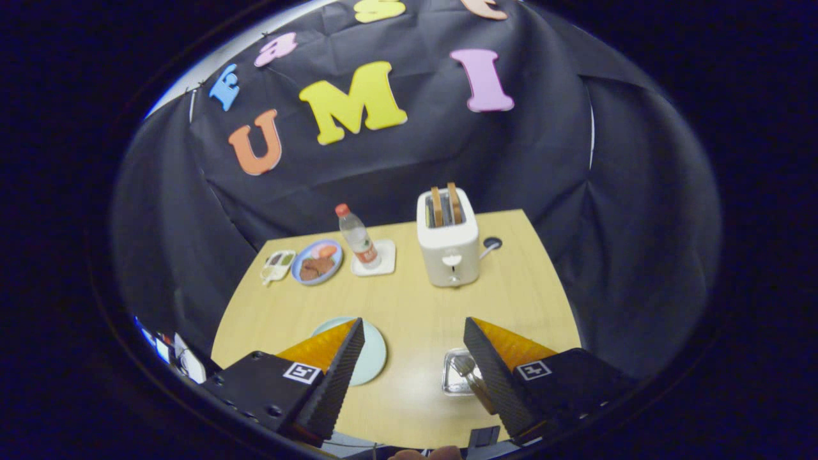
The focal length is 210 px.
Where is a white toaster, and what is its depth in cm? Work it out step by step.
Pixel: (448, 246)
Edge pixels: (420, 243), (478, 228)
Size in the image = sqrt((478 - 420)**2 + (243 - 228)**2) = 60 px
True size ~ 11.7 cm
Distance = focal length * true size / size in the image = 210 * 11.7 / 60 = 41.0 cm
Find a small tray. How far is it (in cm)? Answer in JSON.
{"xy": [277, 265], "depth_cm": 64.1}
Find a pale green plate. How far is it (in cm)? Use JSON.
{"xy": [374, 354], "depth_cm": 35.8}
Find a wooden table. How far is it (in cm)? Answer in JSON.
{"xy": [415, 300], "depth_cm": 47.0}
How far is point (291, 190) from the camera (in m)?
0.760
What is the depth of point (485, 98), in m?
0.502
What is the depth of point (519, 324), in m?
0.354
